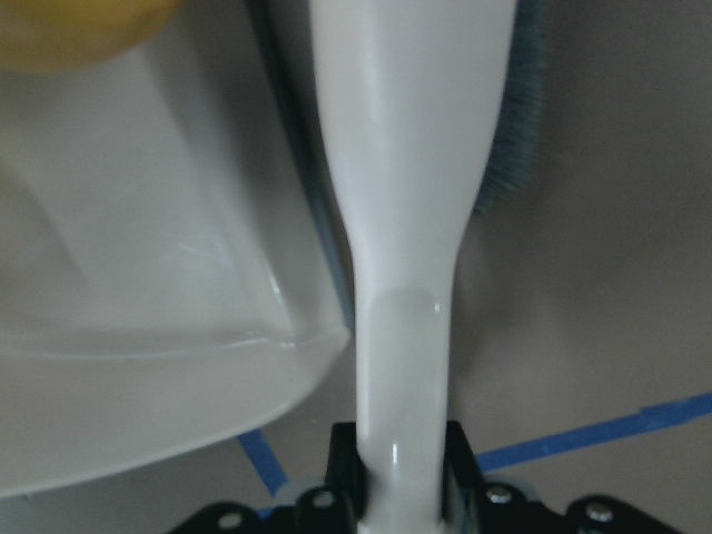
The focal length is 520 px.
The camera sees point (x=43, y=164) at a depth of 6.1in.
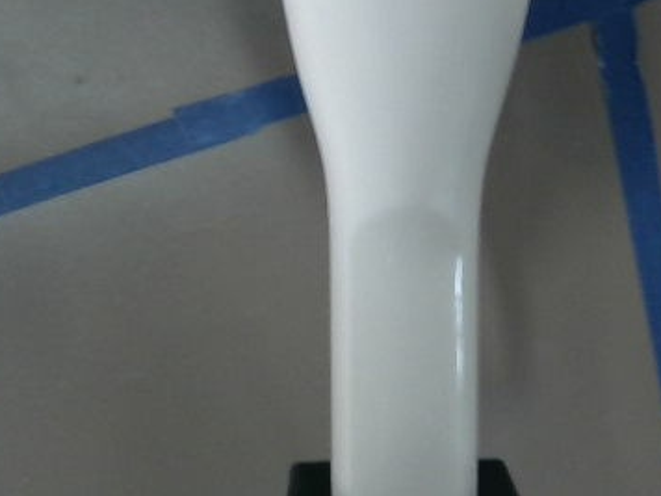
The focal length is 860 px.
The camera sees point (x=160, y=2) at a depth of 7.2in.
